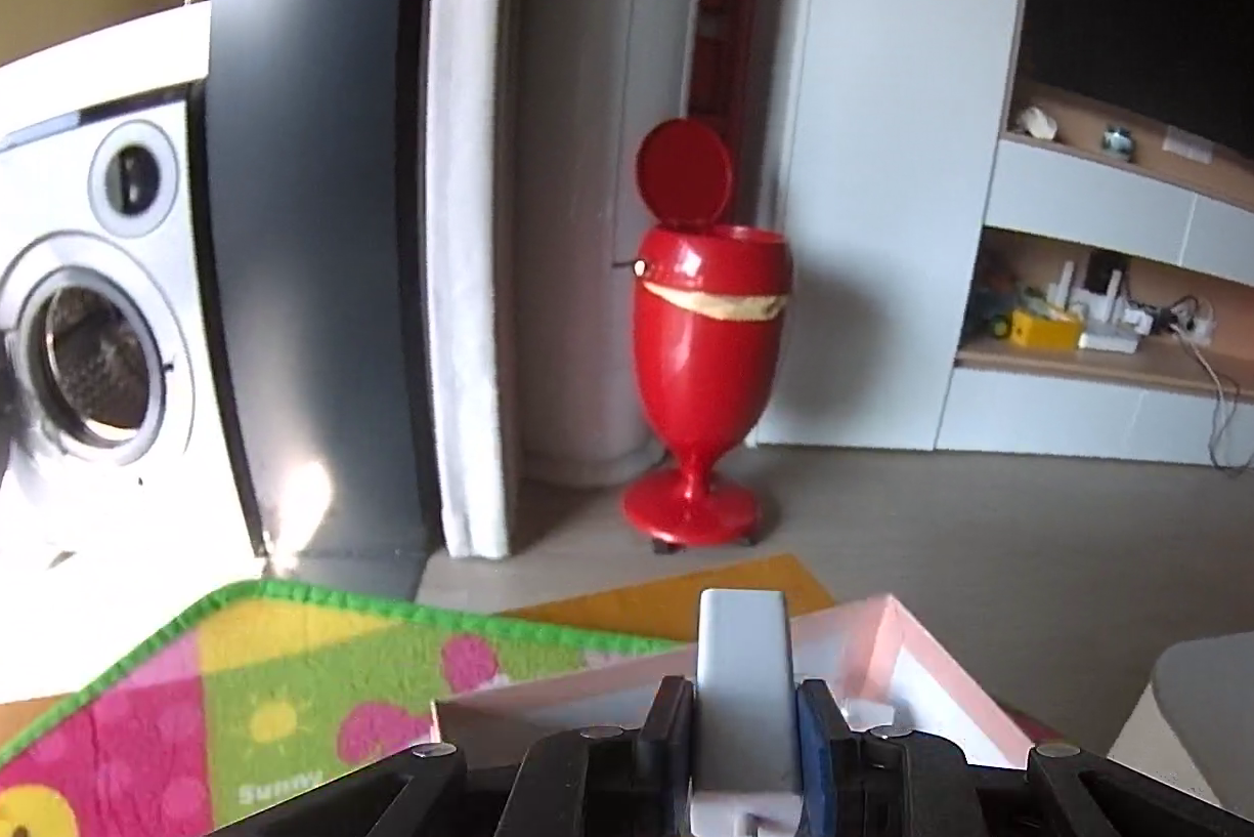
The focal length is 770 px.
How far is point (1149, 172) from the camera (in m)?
1.51
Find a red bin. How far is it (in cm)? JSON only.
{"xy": [710, 288], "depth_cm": 108.9}
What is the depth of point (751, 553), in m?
1.41
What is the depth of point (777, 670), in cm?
14.1
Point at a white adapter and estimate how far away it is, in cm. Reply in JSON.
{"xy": [744, 745], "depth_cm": 12.7}
